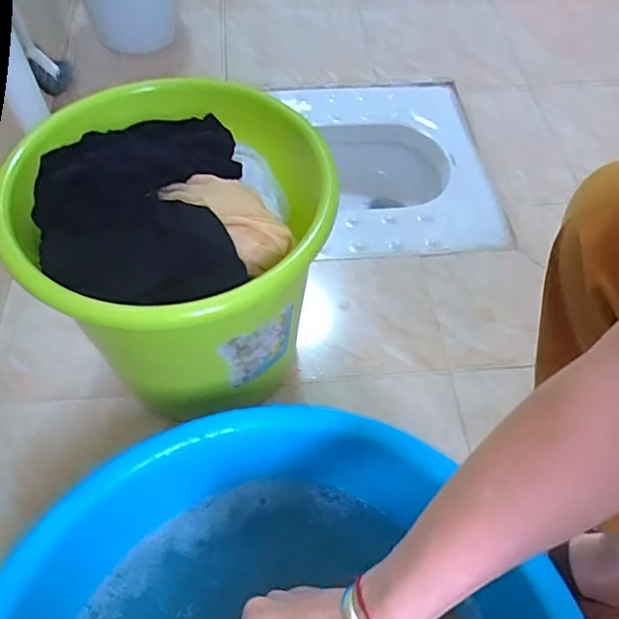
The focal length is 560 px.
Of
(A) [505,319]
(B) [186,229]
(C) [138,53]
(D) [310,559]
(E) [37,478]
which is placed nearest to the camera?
(B) [186,229]

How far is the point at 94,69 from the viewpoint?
1.172 metres

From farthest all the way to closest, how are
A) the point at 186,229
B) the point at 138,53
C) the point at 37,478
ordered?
1. the point at 138,53
2. the point at 37,478
3. the point at 186,229

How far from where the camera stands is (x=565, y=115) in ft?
3.445

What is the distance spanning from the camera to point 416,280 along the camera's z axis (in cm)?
85.0

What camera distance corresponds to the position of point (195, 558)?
56.2cm

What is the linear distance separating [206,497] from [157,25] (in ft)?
3.004

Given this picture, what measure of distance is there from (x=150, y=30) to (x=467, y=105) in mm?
629

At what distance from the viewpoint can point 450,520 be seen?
1.019 feet

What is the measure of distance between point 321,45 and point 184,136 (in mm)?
713

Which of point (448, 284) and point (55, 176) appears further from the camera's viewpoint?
point (448, 284)

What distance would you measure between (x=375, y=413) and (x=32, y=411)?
0.437m

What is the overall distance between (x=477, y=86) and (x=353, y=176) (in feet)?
0.962

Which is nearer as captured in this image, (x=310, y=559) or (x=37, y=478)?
(x=310, y=559)

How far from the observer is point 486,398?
733 mm

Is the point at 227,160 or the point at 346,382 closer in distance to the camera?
the point at 227,160

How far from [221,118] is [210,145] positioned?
66 mm

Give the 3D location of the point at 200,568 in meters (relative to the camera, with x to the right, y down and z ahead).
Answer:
(-0.108, 0.257, 0.558)

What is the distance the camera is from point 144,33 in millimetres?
1105

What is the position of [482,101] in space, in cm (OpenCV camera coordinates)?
(32.4, -39.1, 105.7)

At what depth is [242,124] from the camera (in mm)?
618

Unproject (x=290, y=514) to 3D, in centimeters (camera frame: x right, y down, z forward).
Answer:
(-2.0, 21.6, 59.1)

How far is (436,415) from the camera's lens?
0.722m
